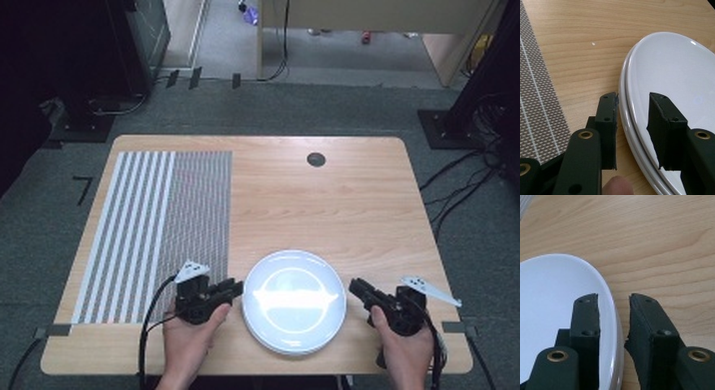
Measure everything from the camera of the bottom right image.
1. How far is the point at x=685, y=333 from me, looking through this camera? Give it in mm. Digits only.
154
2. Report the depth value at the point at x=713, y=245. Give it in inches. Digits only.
7.2
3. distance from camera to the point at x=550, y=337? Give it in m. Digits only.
0.197
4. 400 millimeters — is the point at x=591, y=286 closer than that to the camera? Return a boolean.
true
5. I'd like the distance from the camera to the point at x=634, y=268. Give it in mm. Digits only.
206
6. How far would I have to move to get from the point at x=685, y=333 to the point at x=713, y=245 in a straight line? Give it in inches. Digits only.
2.7
